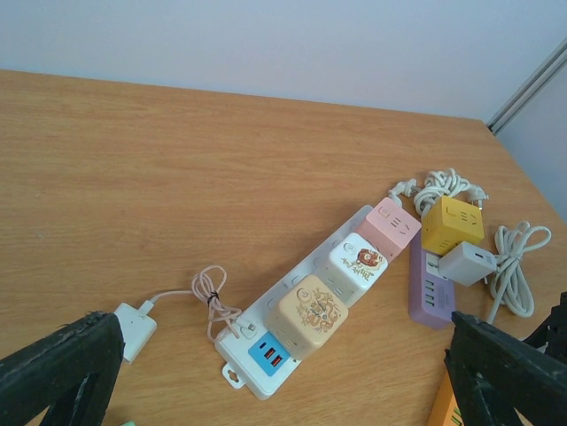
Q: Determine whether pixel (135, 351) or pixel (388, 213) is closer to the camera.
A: Pixel (135, 351), it seems.
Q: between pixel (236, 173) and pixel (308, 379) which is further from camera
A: Looks like pixel (236, 173).
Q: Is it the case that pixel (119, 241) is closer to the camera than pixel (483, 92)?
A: yep
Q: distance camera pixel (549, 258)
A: It's 609 mm away.
